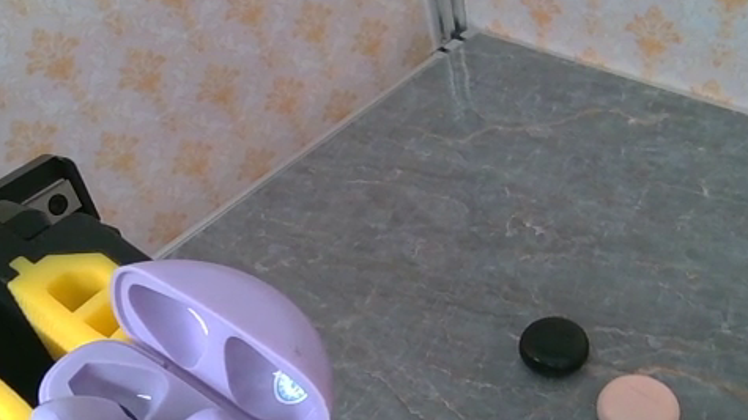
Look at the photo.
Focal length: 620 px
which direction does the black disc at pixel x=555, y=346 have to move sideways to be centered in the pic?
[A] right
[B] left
[B] left
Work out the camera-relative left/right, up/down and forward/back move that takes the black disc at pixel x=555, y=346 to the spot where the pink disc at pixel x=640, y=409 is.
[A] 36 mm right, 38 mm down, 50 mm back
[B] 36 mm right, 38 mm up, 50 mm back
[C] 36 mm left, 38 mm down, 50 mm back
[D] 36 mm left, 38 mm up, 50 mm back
[A] 36 mm right, 38 mm down, 50 mm back
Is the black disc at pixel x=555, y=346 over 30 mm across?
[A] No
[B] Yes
[B] Yes
